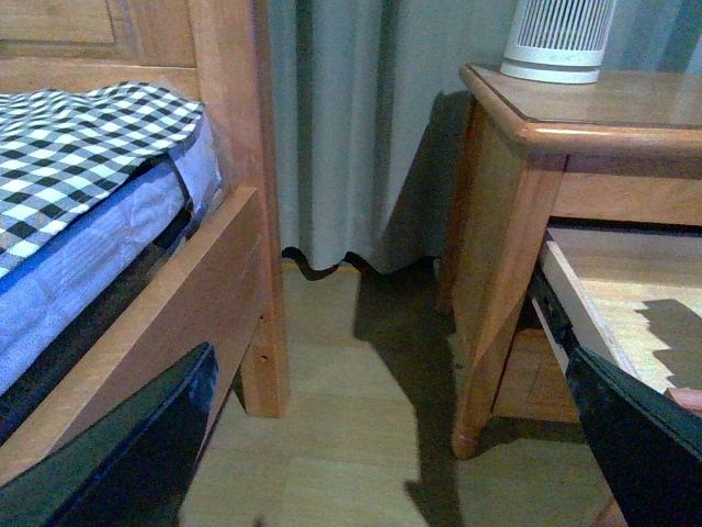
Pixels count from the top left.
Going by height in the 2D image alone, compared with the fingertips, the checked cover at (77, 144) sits higher.
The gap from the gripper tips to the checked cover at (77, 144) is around 283 millimetres.
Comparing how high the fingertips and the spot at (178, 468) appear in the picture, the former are higher.
